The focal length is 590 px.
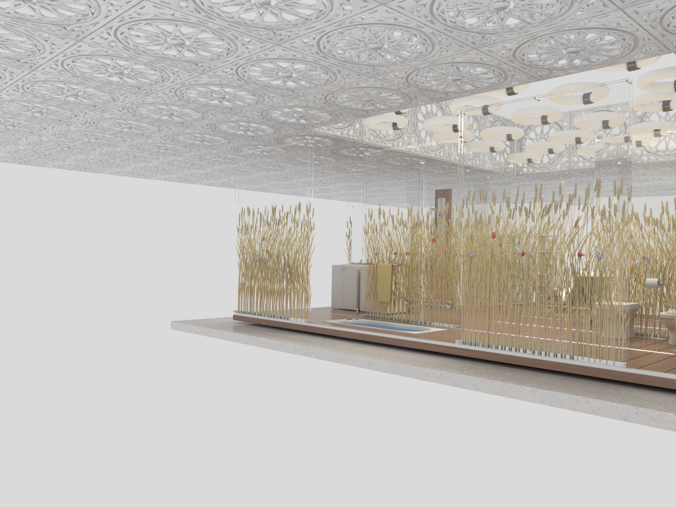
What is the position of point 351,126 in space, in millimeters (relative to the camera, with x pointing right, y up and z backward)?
(214, 2013, -9274)

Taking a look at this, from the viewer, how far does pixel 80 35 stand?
498 centimetres

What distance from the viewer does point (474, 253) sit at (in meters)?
6.36

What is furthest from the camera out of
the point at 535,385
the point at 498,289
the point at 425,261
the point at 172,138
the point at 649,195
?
the point at 172,138

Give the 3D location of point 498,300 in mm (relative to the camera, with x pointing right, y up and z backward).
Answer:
(1687, -495, -6144)

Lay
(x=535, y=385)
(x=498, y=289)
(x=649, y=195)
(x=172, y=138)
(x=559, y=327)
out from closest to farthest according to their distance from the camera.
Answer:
(x=535, y=385) → (x=559, y=327) → (x=498, y=289) → (x=649, y=195) → (x=172, y=138)

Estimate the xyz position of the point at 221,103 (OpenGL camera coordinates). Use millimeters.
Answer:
(-1419, 1829, -7130)

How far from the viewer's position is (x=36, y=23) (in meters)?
4.73

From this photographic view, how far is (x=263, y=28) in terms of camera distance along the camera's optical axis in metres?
4.74

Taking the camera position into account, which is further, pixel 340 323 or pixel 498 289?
pixel 340 323

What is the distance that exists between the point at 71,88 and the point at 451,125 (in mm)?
5586

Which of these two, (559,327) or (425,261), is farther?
(425,261)

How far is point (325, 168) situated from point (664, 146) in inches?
261

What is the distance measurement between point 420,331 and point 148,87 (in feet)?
15.1

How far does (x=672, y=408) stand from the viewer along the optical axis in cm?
449

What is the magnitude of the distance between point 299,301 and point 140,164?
226 inches

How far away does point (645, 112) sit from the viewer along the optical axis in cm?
1104

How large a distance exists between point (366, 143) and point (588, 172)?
15.0 feet

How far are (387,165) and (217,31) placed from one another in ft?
14.7

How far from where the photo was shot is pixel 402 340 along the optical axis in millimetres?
7078

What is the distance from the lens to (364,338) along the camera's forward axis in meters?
7.51

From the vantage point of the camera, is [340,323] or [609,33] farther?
[340,323]

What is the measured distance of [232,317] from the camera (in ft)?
33.9
